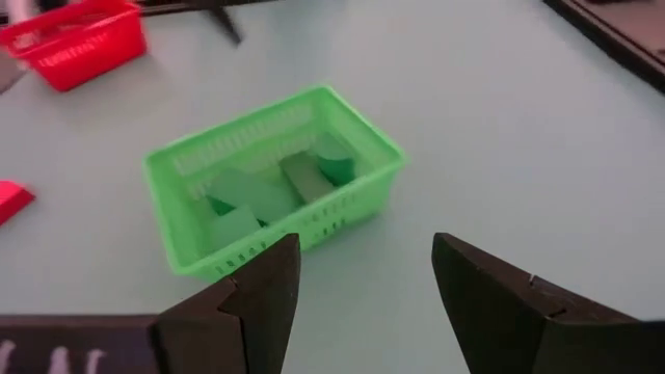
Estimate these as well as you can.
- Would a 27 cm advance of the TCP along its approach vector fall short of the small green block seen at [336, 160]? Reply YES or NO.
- NO
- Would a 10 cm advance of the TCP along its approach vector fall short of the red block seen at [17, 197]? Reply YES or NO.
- YES
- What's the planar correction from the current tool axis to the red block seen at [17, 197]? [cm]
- Left: 28.0 cm and down: 5.1 cm
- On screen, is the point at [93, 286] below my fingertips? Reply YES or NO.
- YES
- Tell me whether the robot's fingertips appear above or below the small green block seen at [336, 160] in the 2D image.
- Below
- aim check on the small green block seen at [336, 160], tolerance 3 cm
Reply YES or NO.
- YES
